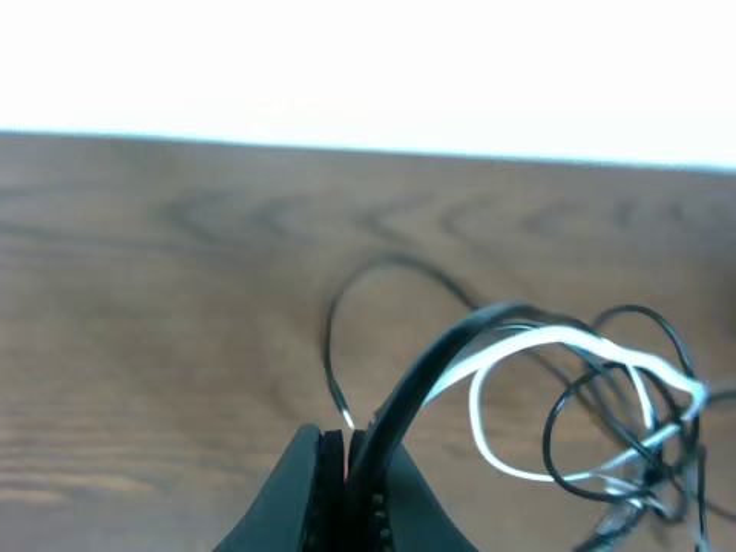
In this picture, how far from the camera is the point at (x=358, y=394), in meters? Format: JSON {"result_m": 0.447}
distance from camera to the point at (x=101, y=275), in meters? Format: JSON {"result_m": 0.437}
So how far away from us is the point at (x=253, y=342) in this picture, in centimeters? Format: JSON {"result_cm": 44.4}
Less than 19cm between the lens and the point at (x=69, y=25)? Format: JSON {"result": false}
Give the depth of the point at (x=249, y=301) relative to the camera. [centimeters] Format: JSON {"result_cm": 46.2}
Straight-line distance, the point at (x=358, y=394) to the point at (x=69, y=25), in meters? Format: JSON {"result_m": 0.397}
